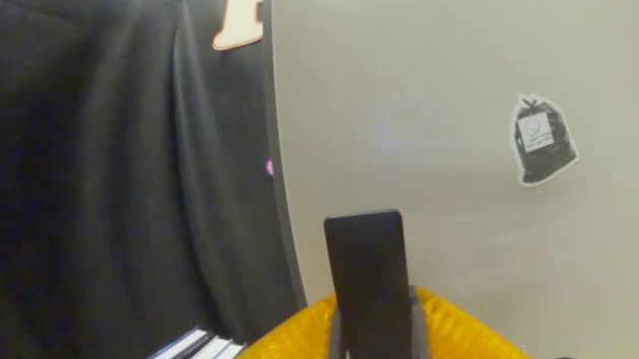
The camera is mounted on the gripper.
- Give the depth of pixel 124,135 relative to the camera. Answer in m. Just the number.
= 0.746
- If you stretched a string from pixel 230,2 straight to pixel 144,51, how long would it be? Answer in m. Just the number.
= 0.271
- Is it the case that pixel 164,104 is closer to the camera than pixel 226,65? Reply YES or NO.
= NO.
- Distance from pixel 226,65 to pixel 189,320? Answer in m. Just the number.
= 0.776
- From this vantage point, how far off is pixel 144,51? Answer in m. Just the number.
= 0.710
